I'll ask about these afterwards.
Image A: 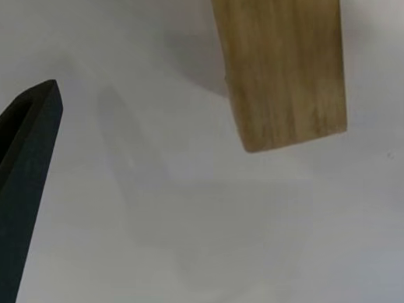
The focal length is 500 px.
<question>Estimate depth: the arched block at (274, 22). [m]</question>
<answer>0.116 m.</answer>
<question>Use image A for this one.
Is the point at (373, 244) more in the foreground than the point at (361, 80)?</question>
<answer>No.</answer>
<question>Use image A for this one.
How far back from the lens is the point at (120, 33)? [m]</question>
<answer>0.145 m.</answer>
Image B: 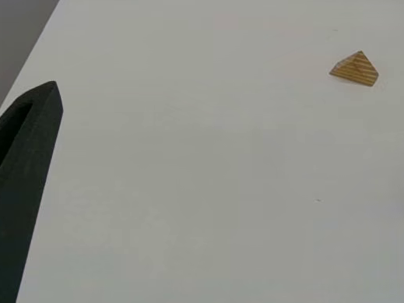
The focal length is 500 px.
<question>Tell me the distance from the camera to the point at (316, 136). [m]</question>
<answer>0.468 m.</answer>
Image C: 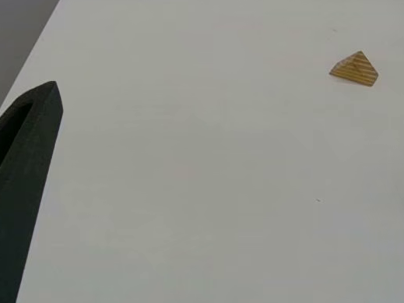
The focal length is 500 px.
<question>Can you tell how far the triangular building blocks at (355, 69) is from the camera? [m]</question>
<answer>0.537 m.</answer>
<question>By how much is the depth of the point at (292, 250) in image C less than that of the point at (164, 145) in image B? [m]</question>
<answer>0.089 m.</answer>
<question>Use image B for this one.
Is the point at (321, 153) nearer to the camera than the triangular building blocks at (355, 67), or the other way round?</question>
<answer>The point at (321, 153).</answer>
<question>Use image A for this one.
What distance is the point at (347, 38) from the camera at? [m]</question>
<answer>0.153 m.</answer>
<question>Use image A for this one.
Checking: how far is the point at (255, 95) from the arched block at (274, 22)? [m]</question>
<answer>0.020 m.</answer>
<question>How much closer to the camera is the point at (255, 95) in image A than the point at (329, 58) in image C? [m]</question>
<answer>0.431 m.</answer>
